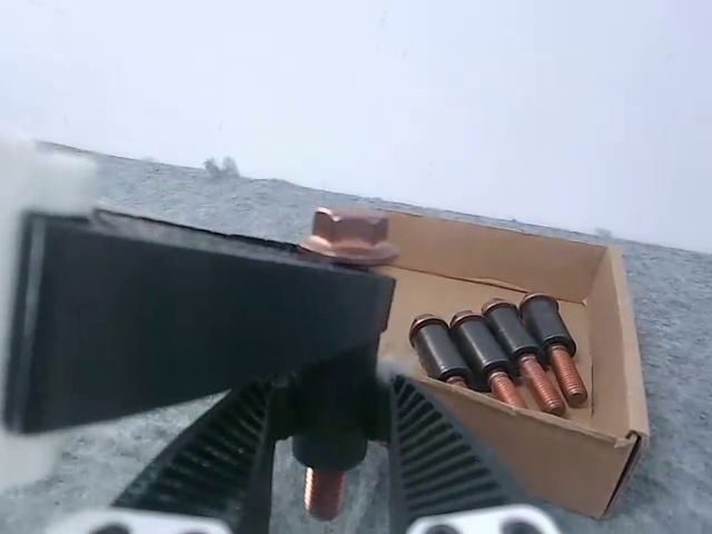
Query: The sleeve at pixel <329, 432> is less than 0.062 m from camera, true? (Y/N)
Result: N.
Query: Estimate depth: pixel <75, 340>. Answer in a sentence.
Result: The distance between the lens and pixel <75, 340> is 6.2 cm.
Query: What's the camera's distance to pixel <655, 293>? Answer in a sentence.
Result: Pixel <655, 293> lies at roughly 42.0 cm from the camera.
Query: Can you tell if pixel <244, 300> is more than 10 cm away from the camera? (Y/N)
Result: N.
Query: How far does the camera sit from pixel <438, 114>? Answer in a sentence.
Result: Looking through the camera, pixel <438, 114> is about 53.4 cm away.
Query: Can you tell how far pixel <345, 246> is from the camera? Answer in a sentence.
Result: In camera coordinates, pixel <345, 246> has a depth of 11.2 cm.
